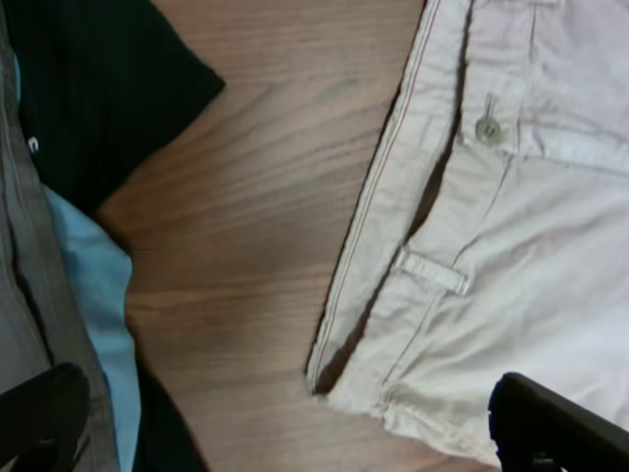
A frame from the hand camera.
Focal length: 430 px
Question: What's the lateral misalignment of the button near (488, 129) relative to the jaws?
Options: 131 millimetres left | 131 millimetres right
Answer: 131 millimetres right

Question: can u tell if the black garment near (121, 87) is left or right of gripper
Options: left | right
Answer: left

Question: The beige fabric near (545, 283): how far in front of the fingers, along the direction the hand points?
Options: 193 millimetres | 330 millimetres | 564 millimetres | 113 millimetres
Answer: 193 millimetres

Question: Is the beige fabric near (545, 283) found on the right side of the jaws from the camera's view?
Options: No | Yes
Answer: Yes

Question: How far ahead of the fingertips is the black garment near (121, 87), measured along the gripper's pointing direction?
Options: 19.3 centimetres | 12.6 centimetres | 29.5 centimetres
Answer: 19.3 centimetres

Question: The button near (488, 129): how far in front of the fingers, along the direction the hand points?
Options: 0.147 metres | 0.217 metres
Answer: 0.217 metres

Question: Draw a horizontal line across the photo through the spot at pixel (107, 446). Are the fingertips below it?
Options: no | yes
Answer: no

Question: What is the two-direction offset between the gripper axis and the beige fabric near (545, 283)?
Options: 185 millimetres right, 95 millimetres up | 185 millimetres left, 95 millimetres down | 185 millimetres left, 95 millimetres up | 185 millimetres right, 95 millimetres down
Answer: 185 millimetres right, 95 millimetres down

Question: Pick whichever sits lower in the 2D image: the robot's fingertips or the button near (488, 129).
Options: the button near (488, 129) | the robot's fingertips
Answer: the robot's fingertips

